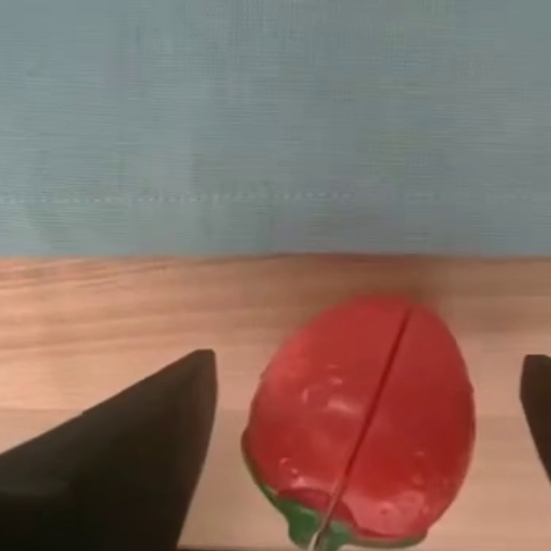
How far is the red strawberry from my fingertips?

28 mm.

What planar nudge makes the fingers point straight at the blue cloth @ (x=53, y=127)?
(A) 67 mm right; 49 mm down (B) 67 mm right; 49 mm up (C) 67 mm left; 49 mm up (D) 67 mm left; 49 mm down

C

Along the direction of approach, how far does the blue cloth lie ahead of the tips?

12 mm.

